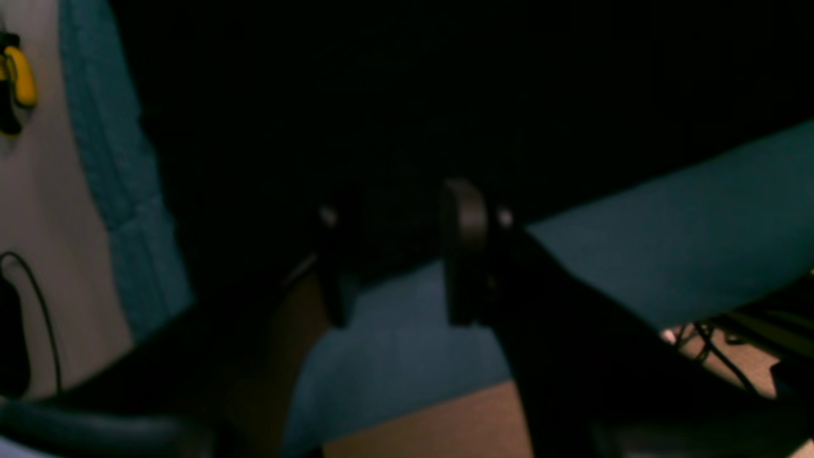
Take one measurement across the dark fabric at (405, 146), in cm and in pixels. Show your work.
Physical span: about 31.5 cm
Opposite edges: (155, 146), (734, 146)
Span in pixels = 734 - 155 = 579 px
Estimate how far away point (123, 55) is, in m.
0.238
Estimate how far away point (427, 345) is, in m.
0.176
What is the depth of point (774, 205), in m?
0.134
